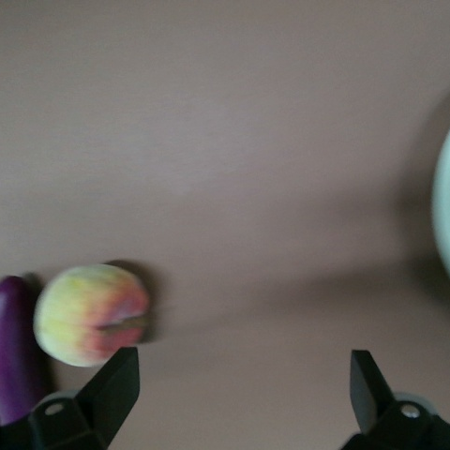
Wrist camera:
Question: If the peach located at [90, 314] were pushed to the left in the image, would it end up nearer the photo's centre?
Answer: No.

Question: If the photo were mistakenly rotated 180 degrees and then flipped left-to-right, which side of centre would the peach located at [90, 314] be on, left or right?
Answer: Left.

